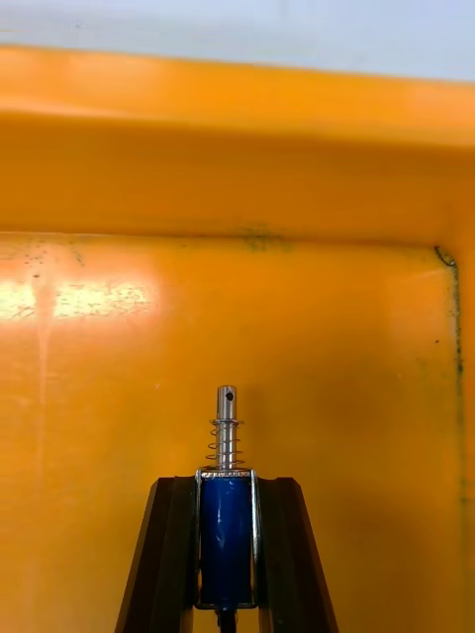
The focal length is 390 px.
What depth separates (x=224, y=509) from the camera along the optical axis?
0.297ft

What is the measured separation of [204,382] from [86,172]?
0.077 m

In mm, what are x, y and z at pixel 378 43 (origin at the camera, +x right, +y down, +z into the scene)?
(63, -111, 162)

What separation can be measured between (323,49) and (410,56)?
3.8 cm

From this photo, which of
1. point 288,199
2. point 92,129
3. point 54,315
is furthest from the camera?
point 54,315

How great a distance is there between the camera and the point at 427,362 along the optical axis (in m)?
0.146

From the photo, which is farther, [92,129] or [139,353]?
[139,353]

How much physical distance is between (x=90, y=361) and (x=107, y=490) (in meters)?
0.043

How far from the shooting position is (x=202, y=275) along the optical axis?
141 mm

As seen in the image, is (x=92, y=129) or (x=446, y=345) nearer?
(x=92, y=129)

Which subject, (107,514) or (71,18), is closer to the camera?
(107,514)

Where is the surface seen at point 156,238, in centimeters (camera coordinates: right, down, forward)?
(-2.6, -2.4, 14.0)

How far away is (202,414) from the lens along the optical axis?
0.135m

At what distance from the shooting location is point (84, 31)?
14.9 cm

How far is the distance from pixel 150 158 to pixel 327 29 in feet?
0.403

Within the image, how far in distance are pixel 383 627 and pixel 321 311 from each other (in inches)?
4.43

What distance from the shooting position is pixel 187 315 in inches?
5.45

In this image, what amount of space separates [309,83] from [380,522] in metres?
0.142

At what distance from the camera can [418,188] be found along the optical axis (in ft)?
0.340

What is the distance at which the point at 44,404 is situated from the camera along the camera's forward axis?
0.130 meters

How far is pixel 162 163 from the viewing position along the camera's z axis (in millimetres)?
92

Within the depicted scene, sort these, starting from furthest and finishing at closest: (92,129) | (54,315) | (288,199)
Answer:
1. (54,315)
2. (288,199)
3. (92,129)

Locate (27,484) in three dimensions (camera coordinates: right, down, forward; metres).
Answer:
(-0.066, 0.058, 0.126)
